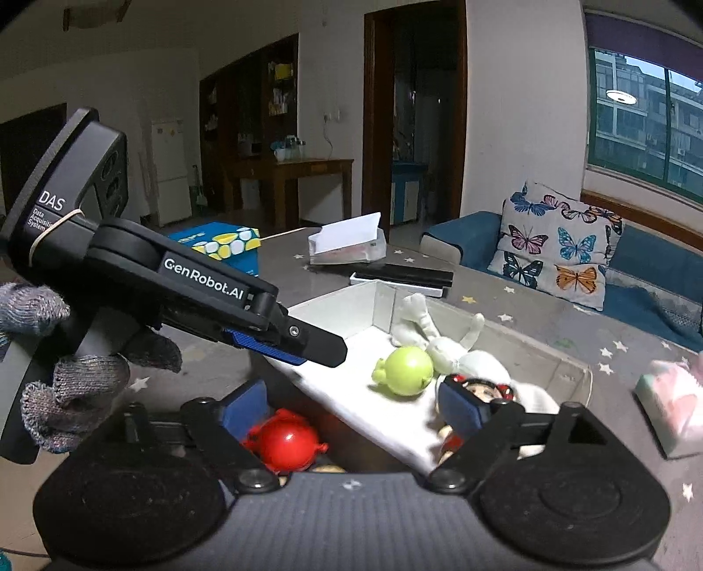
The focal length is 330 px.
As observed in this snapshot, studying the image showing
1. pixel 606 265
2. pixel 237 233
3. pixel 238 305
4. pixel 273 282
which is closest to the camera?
pixel 238 305

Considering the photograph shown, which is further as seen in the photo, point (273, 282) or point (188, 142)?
point (188, 142)

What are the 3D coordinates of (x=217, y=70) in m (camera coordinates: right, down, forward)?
(-1.758, -3.093, 3.227)

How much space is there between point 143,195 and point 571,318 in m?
4.787

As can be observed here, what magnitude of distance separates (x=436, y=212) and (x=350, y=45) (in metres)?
2.165

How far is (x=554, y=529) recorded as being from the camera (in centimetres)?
3.5

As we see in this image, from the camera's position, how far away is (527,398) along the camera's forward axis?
260mm

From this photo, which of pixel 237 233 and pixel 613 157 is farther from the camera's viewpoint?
pixel 613 157

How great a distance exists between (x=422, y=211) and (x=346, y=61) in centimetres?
197.2

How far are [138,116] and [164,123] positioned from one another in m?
0.478

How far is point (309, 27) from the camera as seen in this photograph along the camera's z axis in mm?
2177

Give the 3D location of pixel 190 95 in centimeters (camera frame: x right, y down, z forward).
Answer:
(-232.4, -301.8, 358.9)

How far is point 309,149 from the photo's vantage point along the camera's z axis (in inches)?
108.08

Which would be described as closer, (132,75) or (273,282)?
(273,282)

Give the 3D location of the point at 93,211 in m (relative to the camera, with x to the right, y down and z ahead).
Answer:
(-0.134, -0.049, 0.126)

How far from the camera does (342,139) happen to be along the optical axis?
8.187 feet

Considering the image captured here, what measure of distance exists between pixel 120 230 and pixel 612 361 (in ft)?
1.794

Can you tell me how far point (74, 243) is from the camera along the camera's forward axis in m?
0.101

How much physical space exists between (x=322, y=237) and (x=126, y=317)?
0.483 metres

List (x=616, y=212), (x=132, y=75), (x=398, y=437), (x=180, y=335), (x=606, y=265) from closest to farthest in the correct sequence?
(x=398, y=437)
(x=180, y=335)
(x=606, y=265)
(x=616, y=212)
(x=132, y=75)

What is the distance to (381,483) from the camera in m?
0.056

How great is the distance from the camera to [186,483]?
5.0 cm

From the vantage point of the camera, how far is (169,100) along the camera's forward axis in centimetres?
340.9
